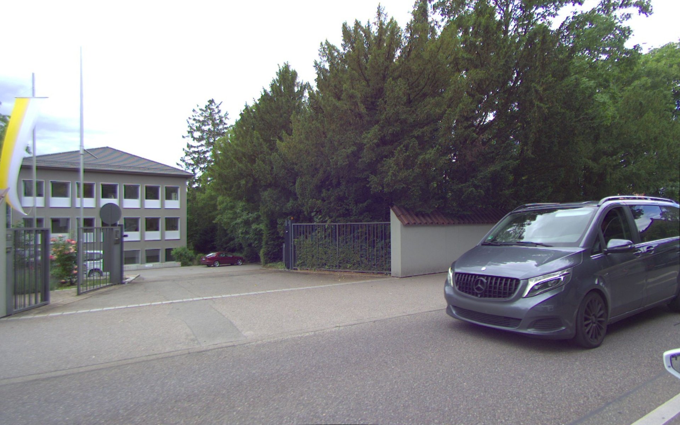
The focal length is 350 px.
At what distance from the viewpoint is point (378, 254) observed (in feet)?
35.5

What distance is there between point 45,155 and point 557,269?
46118 mm

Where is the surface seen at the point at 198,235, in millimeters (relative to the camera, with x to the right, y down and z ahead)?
(-25616, 3522, 61760)

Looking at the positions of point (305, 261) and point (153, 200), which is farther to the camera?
point (153, 200)

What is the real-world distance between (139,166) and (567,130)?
4114 cm

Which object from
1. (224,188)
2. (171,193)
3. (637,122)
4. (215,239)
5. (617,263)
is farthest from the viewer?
(215,239)

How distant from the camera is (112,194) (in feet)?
135

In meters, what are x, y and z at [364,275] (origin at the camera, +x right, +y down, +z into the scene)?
(0.60, 1.59, 9.62)

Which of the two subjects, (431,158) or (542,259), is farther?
(431,158)

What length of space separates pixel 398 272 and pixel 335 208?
327 cm

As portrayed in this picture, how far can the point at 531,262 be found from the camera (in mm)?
4788

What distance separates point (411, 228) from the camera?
10211 mm

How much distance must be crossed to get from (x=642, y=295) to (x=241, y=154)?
43.2ft

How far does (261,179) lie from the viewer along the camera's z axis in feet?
46.9

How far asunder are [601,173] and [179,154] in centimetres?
6047

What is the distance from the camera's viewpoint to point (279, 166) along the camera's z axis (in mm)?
13796

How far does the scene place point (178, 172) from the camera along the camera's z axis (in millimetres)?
41394

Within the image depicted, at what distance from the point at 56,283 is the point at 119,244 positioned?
2413mm

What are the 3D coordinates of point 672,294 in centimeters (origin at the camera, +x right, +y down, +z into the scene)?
(628, 145, 665)

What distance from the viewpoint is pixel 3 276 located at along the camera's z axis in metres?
6.32

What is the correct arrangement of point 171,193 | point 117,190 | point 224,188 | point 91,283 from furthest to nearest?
point 171,193, point 117,190, point 224,188, point 91,283

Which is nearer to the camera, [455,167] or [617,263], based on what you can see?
[617,263]

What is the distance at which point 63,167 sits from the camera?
1401 inches
